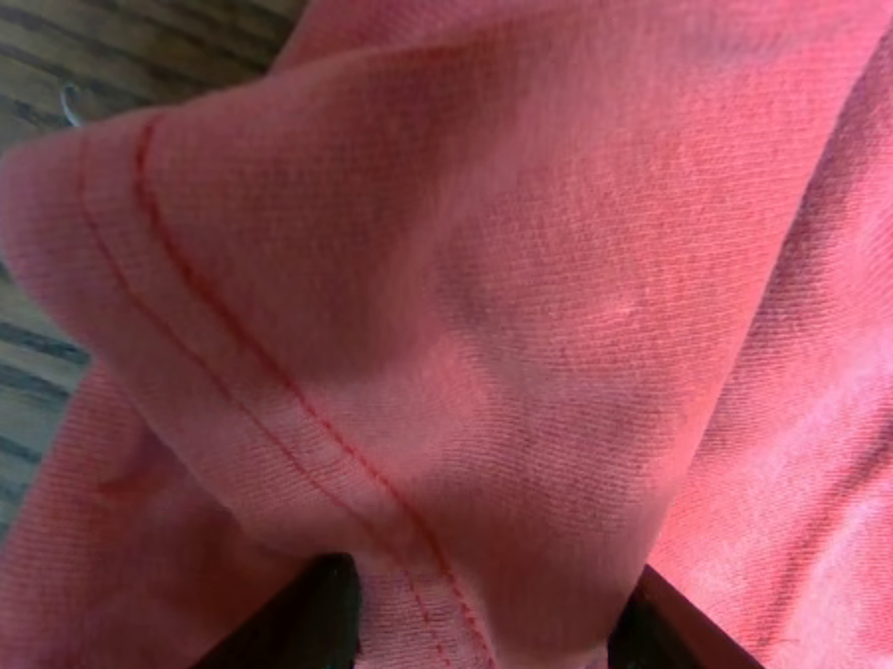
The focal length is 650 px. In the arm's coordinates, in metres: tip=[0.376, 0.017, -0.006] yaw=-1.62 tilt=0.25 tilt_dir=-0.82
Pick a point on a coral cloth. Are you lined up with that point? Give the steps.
Coral cloth: pixel (606, 286)
Going straight down, the gripper lands at: (480, 585)
Offset right in the image ≈ 0.016 m
Offset up in the image ≈ 0.045 m
Image right, in the arm's axes = (cos(yaw), sin(yaw)) = (cos(-1.62), sin(-1.62)) = (-0.049, -0.999)
Image up, in the arm's axes = (-sin(yaw), cos(yaw)) = (0.999, -0.049)
Move = offset right * image right + offset up * image up = 0.016 * (-0.049, -0.999) + 0.045 * (0.999, -0.049) = (0.044, -0.018) m
New position = tip + move = (0.376, 0.017) + (0.044, -0.018) = (0.420, -0.001) m
Length of the move = sqrt(0.044^2 + (-0.018)^2) = 0.048 m
Lined up (within 0.02 m)? 0.048 >= 0.02, so no
